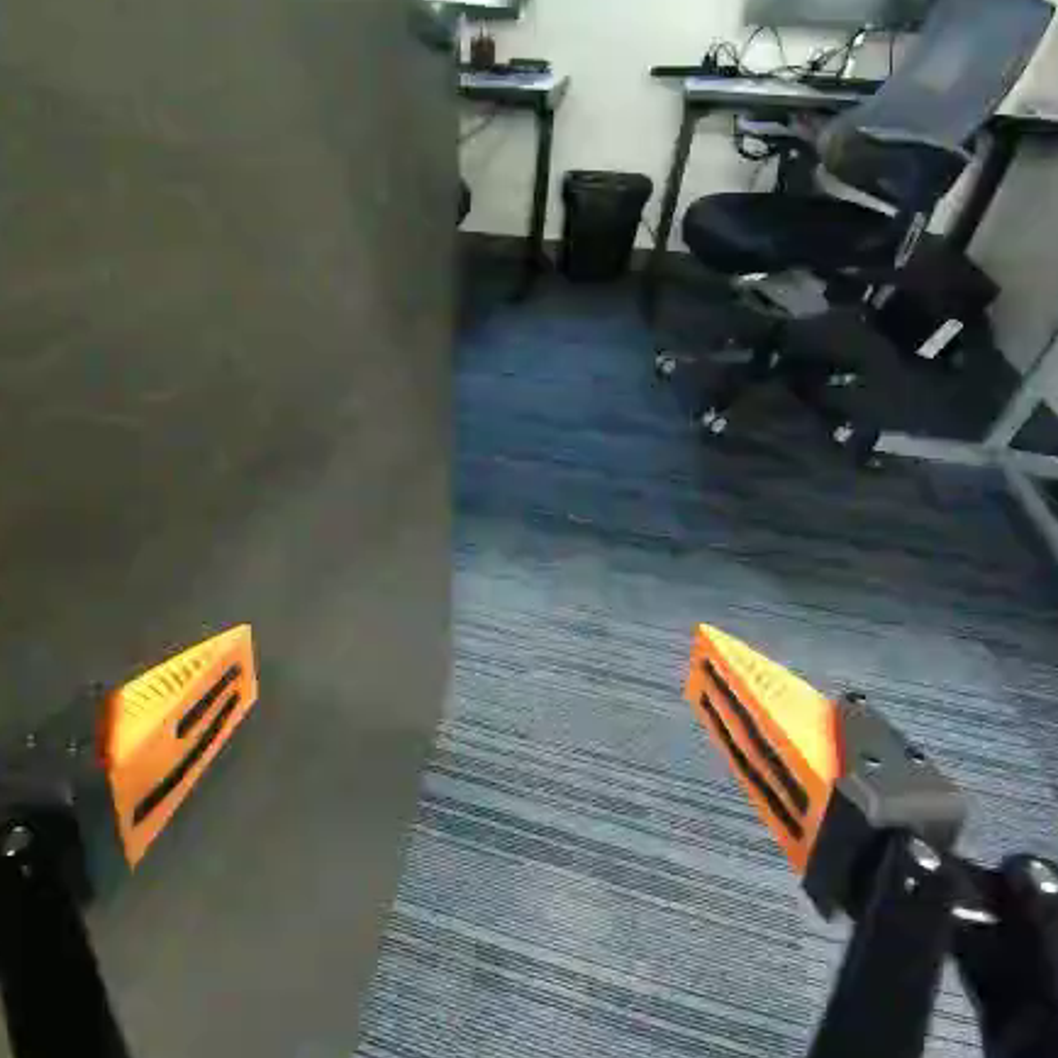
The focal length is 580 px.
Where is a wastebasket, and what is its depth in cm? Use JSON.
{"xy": [605, 225], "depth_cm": 244.1}
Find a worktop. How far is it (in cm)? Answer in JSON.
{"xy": [766, 93], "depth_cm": 178.5}
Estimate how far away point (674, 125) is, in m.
2.336
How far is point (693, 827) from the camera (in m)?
0.907
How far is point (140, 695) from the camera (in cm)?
13.8
